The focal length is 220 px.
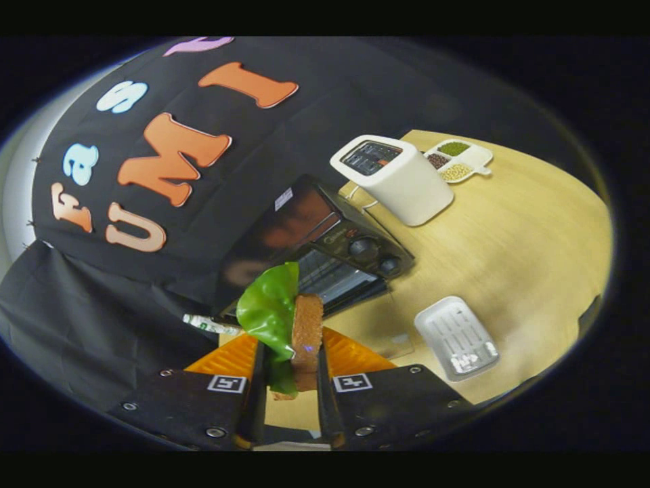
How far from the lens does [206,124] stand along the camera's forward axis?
499 millimetres

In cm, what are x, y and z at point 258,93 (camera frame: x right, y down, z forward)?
(-16.4, -50.5, 47.6)

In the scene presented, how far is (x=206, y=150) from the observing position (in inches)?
21.94

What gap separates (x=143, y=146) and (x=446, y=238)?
861mm

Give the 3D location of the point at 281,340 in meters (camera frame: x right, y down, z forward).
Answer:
(-0.022, 0.059, 0.106)

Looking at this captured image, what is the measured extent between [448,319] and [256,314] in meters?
0.257

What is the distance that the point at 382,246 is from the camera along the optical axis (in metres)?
0.293

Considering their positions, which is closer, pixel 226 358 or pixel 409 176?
pixel 226 358

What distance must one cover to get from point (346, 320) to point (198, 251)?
2.390ft

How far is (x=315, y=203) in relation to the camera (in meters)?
0.320

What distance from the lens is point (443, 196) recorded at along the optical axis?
332mm

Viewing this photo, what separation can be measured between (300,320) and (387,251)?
217 millimetres

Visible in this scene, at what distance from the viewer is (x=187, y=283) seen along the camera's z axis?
94.1 centimetres

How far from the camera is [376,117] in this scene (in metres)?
0.594

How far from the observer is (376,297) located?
36.2 centimetres

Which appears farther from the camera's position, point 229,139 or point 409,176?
point 229,139

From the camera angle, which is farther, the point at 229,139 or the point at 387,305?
the point at 229,139
